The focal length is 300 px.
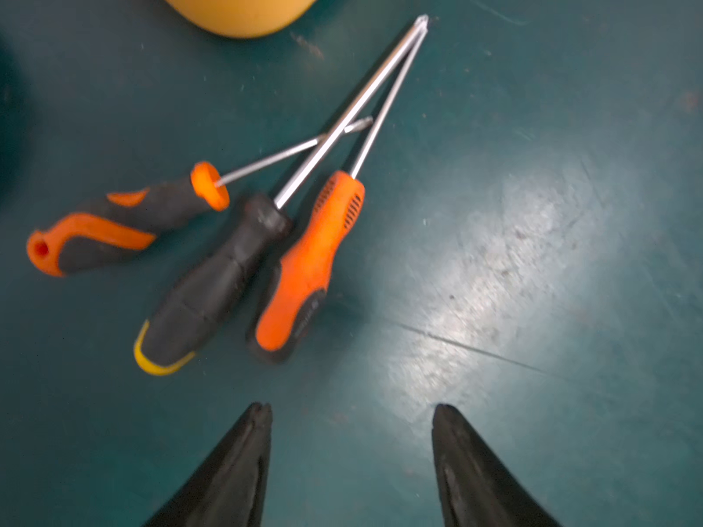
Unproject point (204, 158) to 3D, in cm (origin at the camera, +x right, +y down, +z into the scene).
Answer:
(-6.7, -4.5, 13.6)

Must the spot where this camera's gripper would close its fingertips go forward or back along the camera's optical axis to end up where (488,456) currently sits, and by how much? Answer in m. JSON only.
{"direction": "back", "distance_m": 0.024}

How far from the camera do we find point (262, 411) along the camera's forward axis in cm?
8.8

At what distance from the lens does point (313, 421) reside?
153mm

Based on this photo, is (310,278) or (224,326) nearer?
(310,278)

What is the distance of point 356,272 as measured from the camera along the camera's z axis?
143 millimetres

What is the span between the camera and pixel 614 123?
0.134 metres

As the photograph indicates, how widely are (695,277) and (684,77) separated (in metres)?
0.089

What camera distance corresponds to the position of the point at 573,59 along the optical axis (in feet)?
0.429

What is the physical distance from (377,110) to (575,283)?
124 mm

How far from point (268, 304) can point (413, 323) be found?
0.070 m

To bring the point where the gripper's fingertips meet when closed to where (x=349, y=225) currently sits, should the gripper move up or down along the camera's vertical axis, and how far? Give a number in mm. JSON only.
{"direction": "up", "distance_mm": 65}

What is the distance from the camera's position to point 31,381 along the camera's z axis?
14.9 cm

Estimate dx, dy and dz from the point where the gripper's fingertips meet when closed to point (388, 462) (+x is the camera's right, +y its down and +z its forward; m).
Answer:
(0.018, 0.049, 0.060)

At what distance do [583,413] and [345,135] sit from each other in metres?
0.179

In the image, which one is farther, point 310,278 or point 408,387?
point 408,387

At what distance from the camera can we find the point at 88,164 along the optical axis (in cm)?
13.6

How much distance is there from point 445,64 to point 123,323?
19.1 centimetres

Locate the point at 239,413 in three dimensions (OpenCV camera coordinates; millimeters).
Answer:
(-57, 71, 152)

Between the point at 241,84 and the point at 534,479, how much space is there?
0.775 feet

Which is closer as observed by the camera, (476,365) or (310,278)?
(310,278)

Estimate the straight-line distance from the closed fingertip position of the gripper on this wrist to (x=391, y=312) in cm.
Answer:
5.9

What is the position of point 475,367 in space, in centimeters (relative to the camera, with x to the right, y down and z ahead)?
(6.3, 4.9, 14.9)

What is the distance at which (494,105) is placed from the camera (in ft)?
0.436

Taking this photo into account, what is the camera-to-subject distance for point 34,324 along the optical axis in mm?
145
